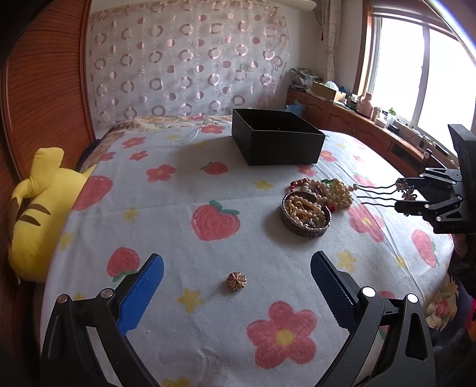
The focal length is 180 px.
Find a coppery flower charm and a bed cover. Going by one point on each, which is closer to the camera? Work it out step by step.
Coppery flower charm: pixel (235, 281), depth: about 13.1 cm
Bed cover: pixel (172, 188), depth: about 21.5 cm
Comparison: 13.1 < 21.5
Closer to the camera: coppery flower charm
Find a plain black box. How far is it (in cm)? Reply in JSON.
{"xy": [268, 137], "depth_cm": 23.9}
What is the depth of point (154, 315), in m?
0.106
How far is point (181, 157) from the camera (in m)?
0.272
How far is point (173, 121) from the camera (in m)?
1.167
